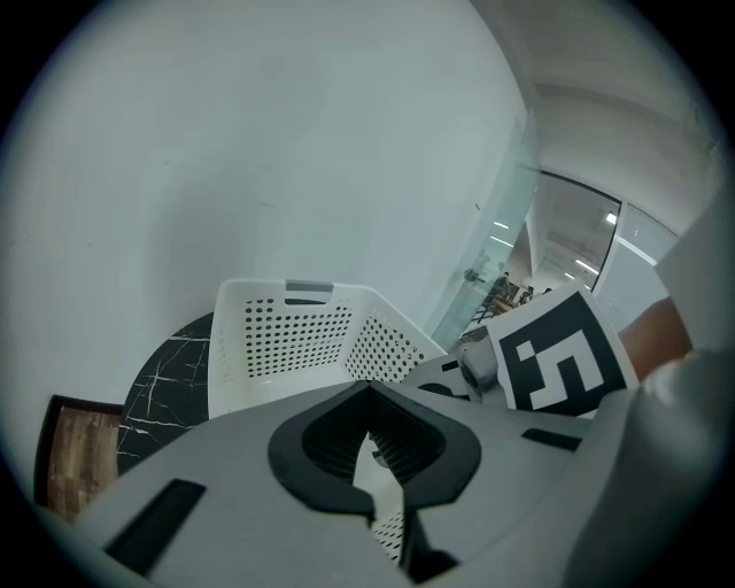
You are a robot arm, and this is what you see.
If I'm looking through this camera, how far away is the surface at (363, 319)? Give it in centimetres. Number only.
34.9

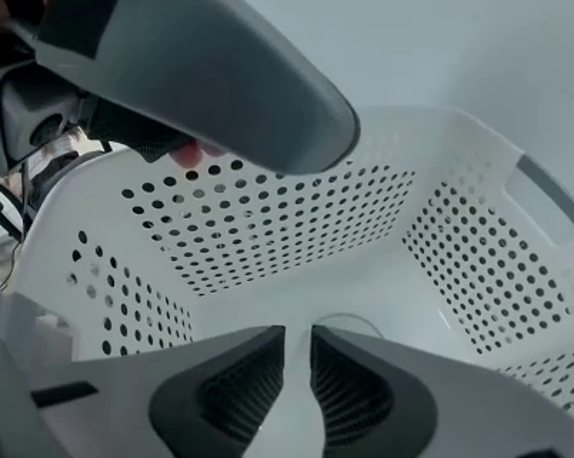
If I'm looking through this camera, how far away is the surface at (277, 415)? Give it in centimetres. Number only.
20.5

